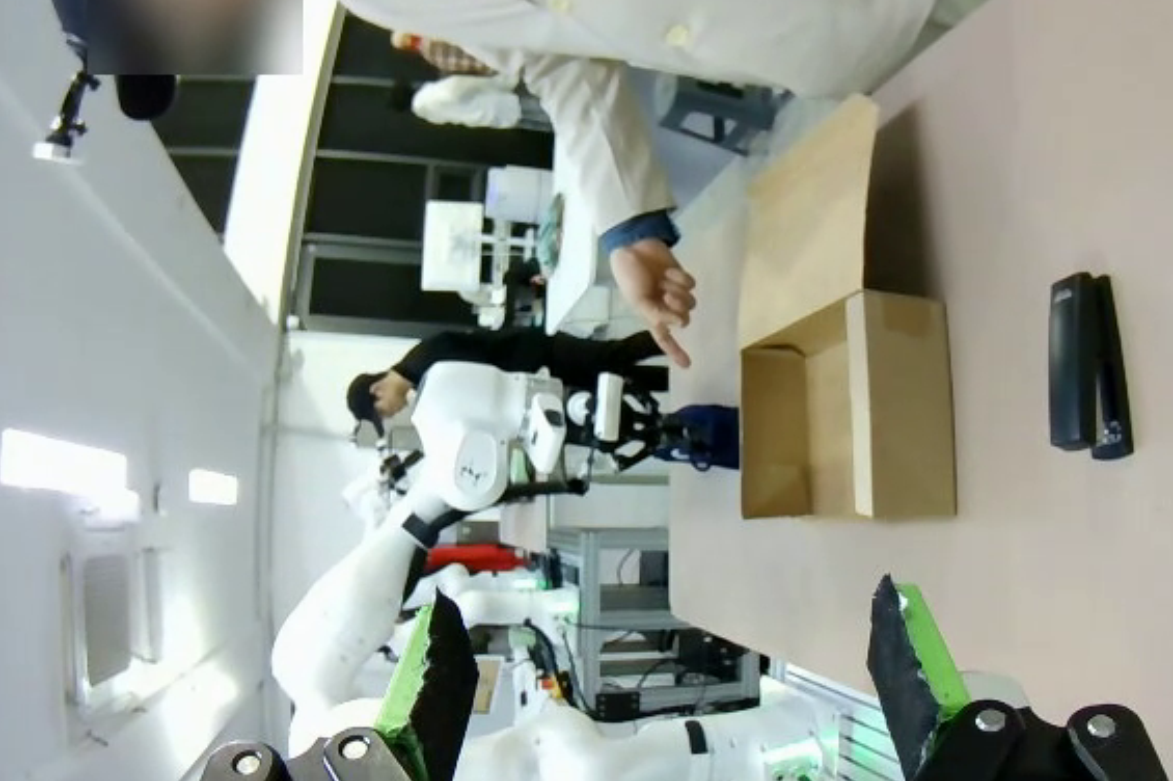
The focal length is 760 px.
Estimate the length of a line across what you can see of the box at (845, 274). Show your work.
Actual size ≈ 40.2 cm
Opposite edges: (843, 105), (848, 516)
Size in the image = sqrt((848 - 843)^2 + (516 - 105)^2) = 411 px
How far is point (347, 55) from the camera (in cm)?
687.9
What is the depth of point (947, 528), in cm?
59.4
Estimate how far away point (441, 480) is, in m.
0.91
